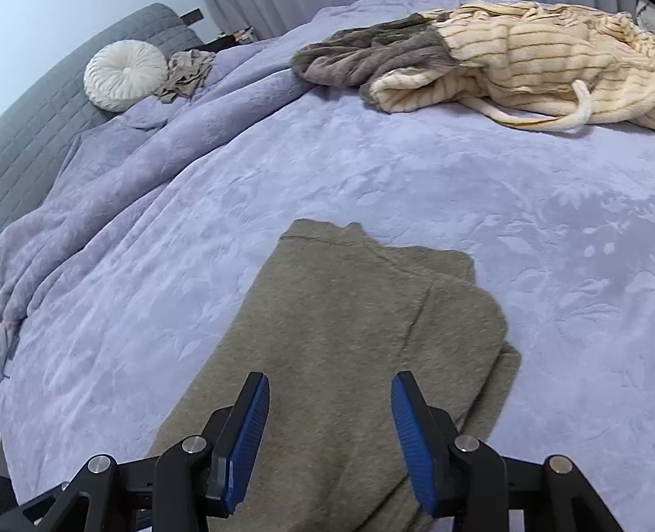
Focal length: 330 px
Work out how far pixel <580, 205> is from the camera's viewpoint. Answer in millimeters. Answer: about 234 mm
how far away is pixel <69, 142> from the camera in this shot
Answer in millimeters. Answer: about 942 mm
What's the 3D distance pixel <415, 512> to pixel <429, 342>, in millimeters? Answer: about 109 mm
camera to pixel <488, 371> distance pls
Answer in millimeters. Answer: about 177 mm
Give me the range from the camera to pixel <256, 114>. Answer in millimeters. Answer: about 585 mm
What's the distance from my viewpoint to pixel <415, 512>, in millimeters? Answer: about 145 mm
